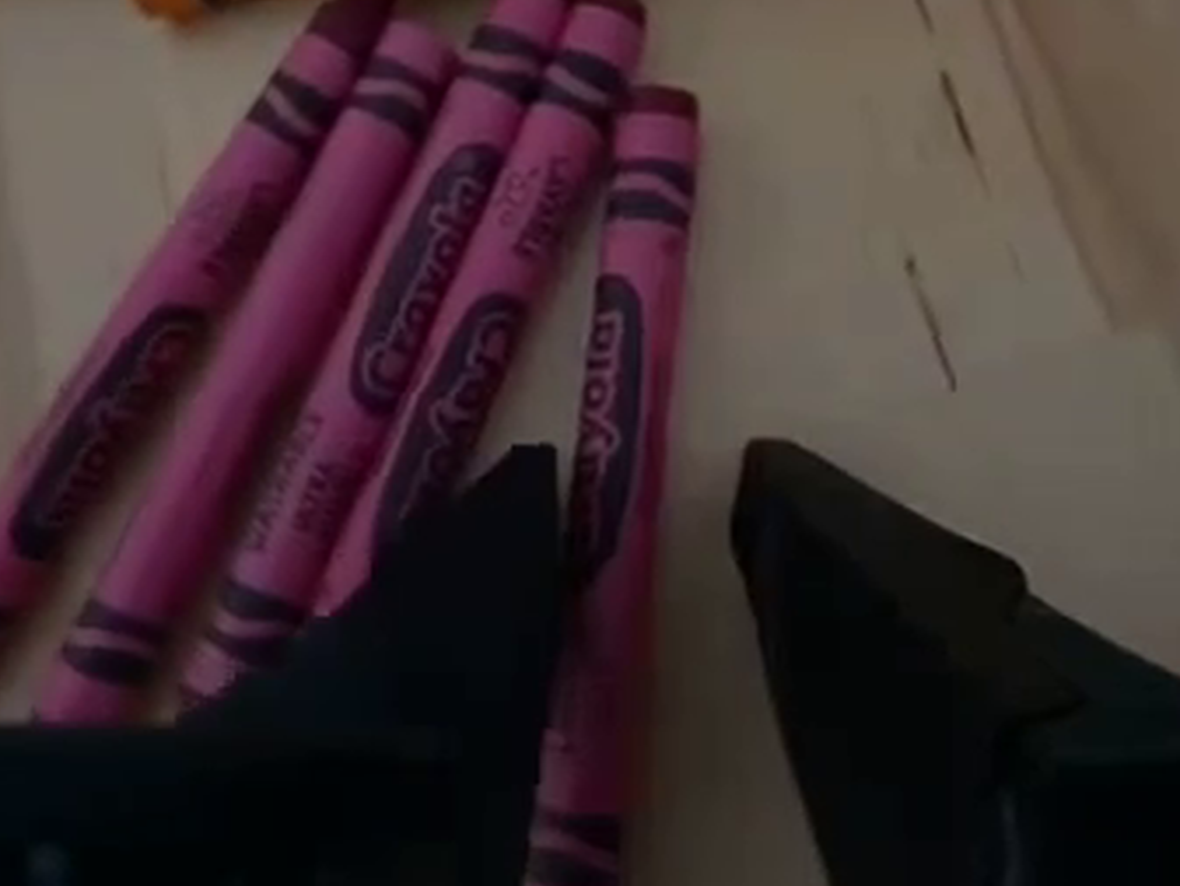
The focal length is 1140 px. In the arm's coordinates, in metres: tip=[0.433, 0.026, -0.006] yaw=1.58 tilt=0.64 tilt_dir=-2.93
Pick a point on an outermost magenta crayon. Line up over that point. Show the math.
Outermost magenta crayon: pixel (134, 365)
Going straight down, the gripper lands at: (680, 502)
Error right in the picture ~ -0.054 m
Error up in the picture ~ 0.013 m
Picture right, in the arm's axes = (cos(yaw), sin(yaw)) = (cos(1.58), sin(1.58)) = (-0.009, 1.000)
Picture up, in the arm's axes = (-sin(yaw), cos(yaw)) = (-1.000, -0.009)
Move = error right * picture right + error up * picture up = -0.054 * (-0.009, 1.000) + 0.013 * (-1.000, -0.009) = (-0.013, -0.054) m
New position = tip + move = (0.433, 0.026) + (-0.013, -0.054) = (0.420, -0.028) m
Length of the move = sqrt((-0.013)**2 + (-0.054)**2) = 0.056 m
Lined up already (within 0.02 m)? 0.056 >= 0.02, so no
